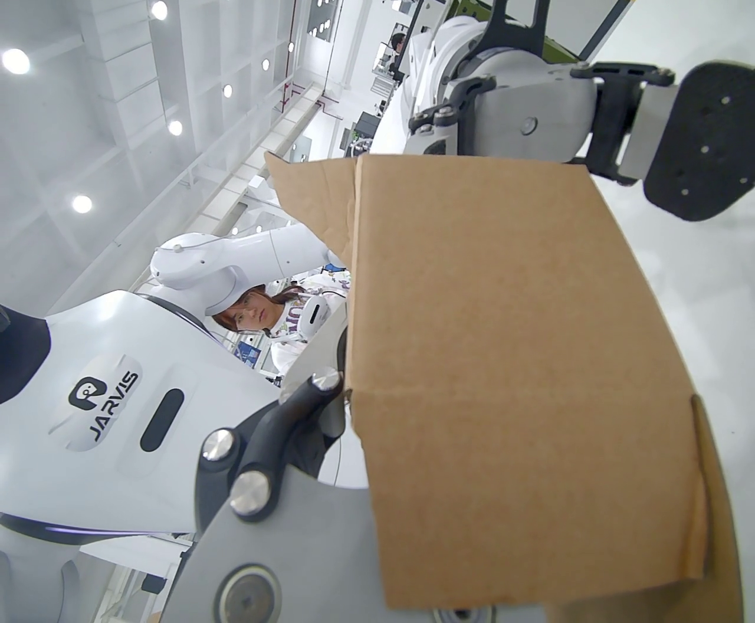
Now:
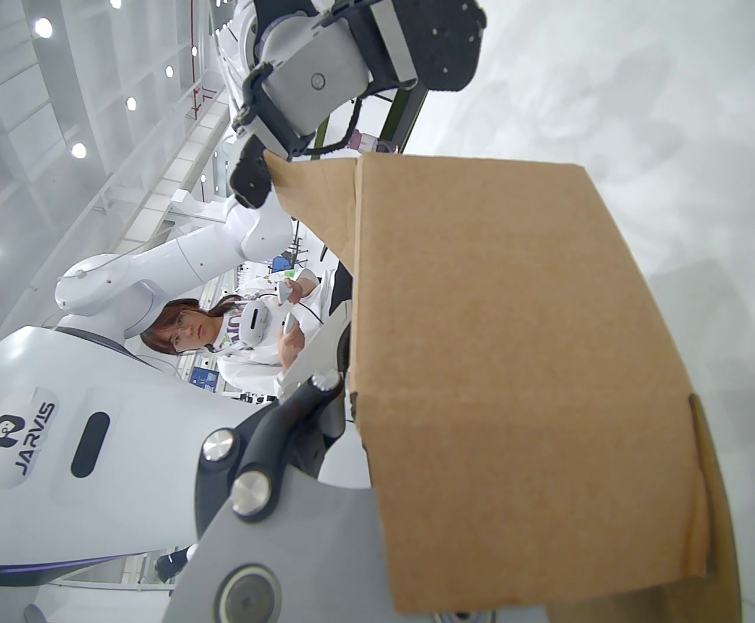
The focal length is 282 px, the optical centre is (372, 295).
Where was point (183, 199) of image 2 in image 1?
[258, 185]
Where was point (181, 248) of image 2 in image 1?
[273, 243]
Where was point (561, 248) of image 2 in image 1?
moved
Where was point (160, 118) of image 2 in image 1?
[251, 107]
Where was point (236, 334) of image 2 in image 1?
[294, 324]
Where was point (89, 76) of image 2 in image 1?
[194, 60]
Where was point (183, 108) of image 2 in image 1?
[272, 100]
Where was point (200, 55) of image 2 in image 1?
[296, 52]
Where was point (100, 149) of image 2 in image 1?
[194, 129]
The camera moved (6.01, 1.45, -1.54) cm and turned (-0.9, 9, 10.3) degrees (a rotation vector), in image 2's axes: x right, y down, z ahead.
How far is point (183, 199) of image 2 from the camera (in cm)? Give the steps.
Same point in image 1: (258, 185)
Lens distortion: small
With the camera's turn undone = (258, 185) rotated by (0.9, -9, -10.3) degrees = (181, 198)
Parallax in x = 181 - 183 = -2 px, too small to triangulate
Depth ≈ 502.8 cm
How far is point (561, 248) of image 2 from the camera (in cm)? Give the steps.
Same point in image 1: it moved, so can't triangulate
Depth ≈ 7.8 cm
